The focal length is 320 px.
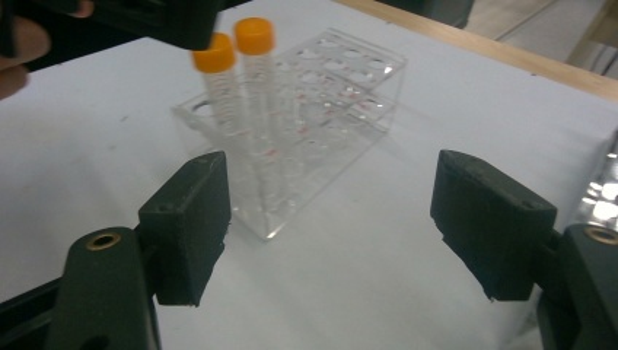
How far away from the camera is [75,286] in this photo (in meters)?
0.054

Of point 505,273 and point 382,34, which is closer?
point 505,273

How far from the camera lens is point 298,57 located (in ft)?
0.802

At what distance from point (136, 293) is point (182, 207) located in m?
0.020

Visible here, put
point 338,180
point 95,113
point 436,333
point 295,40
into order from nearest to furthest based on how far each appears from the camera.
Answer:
point 436,333
point 338,180
point 95,113
point 295,40

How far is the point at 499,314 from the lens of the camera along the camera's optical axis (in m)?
0.183

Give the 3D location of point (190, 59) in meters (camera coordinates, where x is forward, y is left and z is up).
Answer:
(0.378, 0.142, 0.139)

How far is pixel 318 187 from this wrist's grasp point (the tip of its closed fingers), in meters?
0.131

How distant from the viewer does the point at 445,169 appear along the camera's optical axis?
0.091 m

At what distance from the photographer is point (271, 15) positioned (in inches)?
18.30

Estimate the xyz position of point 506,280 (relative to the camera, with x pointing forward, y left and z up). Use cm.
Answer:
(7.4, -4.7, -2.5)

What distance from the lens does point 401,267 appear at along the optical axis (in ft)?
0.665

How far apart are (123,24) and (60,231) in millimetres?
179

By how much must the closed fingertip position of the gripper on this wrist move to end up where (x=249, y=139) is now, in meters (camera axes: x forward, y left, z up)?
(0.068, 0.042, 0.027)

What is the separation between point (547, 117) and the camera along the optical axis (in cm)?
30.7

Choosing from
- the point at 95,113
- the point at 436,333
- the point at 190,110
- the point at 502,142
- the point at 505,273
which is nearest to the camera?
the point at 505,273

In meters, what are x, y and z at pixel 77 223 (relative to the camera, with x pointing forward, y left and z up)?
(0.224, 0.164, -0.035)

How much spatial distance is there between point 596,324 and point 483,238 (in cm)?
3.0

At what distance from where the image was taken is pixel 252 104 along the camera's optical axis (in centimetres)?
20.2

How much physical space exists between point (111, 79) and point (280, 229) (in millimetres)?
276

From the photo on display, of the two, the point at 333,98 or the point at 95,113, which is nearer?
the point at 333,98

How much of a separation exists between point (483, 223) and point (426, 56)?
1.182 feet

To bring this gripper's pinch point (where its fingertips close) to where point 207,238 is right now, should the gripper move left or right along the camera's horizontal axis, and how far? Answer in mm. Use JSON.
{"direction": "left", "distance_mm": 35}

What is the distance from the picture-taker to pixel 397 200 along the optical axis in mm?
238

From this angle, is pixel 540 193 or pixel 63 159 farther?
pixel 63 159

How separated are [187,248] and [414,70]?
357 mm

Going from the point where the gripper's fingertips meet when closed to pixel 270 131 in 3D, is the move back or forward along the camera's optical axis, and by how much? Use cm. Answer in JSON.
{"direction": "forward", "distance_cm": 7.3}
